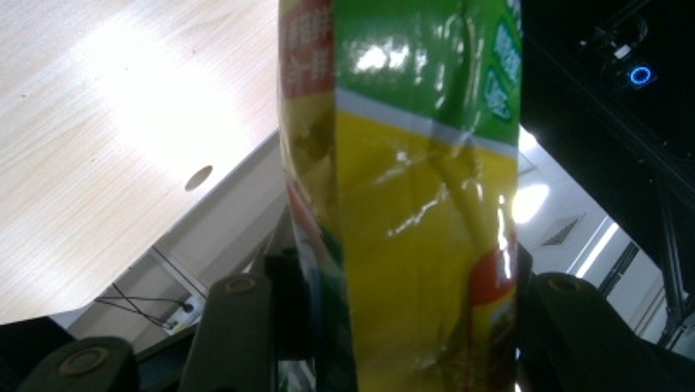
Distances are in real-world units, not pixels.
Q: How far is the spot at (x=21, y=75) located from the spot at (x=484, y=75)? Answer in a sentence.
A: The spot at (x=21, y=75) and the spot at (x=484, y=75) are 276 millimetres apart.
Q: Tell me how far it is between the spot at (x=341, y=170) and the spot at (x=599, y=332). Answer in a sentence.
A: The real-world distance between the spot at (x=341, y=170) and the spot at (x=599, y=332) is approximately 50 millimetres.
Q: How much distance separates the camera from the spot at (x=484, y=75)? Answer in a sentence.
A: The spot at (x=484, y=75) appears at a camera distance of 62 millimetres.
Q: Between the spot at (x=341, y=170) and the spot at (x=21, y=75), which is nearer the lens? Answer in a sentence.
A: Of the spot at (x=21, y=75) and the spot at (x=341, y=170), the lower depth value goes to the spot at (x=341, y=170).
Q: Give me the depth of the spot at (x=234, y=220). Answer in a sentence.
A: Relative to the camera, the spot at (x=234, y=220) sits at a depth of 1730 millimetres.
